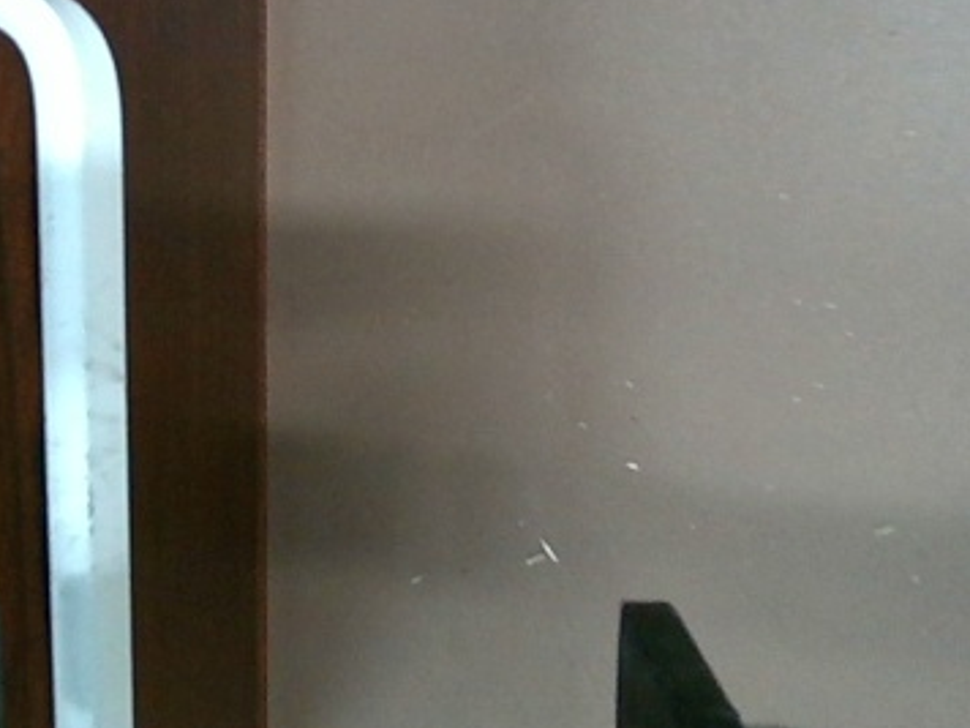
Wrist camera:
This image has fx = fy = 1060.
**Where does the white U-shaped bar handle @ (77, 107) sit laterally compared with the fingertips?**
I'd say 29 mm to the left.

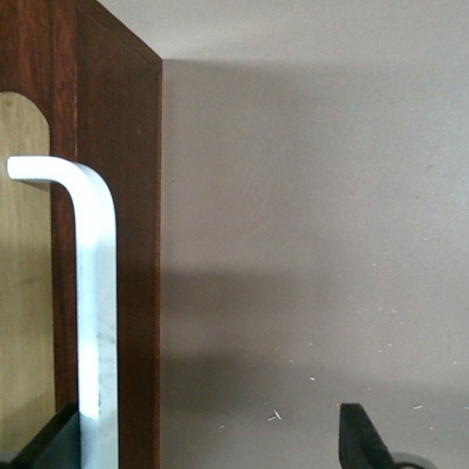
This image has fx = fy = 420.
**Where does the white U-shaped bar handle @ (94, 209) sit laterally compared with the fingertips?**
I'd say 36 mm to the left.

